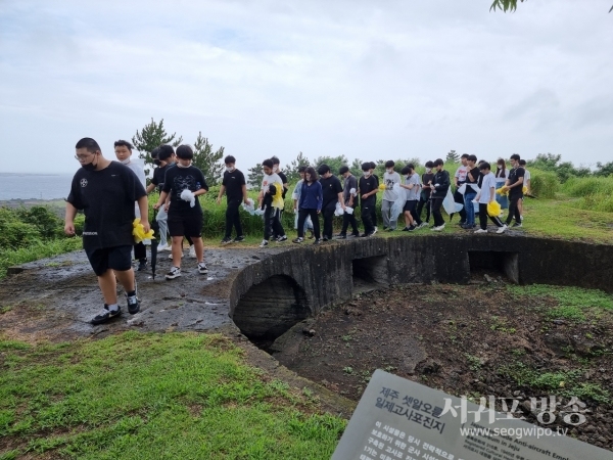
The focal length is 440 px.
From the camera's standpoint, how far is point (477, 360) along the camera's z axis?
671 cm

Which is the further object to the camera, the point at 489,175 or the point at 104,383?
the point at 489,175

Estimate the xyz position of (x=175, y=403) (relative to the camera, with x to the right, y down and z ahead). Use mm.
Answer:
(-921, 1215, 3084)

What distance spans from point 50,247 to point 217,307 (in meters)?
5.33

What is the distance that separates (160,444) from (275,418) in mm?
713

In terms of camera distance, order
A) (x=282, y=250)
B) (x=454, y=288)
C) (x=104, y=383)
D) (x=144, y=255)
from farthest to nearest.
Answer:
(x=454, y=288) → (x=282, y=250) → (x=144, y=255) → (x=104, y=383)

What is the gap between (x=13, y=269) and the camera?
6.96m

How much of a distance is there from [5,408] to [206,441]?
1.60m

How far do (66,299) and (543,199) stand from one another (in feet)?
58.6

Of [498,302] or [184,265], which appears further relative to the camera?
[498,302]

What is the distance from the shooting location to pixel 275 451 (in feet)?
8.42

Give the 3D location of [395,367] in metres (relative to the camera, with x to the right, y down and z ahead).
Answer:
(1.33, 2.04, 6.54)

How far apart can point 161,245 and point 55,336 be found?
3.91 meters

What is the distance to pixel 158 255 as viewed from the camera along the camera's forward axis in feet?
26.2

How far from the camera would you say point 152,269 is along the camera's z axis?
21.0 feet

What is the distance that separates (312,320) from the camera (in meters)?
8.70

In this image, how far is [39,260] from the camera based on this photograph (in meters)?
7.67

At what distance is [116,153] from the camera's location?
6.03 m

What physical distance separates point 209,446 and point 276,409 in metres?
0.54

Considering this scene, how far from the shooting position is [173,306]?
5223 millimetres

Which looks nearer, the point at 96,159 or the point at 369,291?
the point at 96,159

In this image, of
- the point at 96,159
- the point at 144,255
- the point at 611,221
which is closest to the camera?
the point at 96,159

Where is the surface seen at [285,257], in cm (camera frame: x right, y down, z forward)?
(-41, 53, 854)
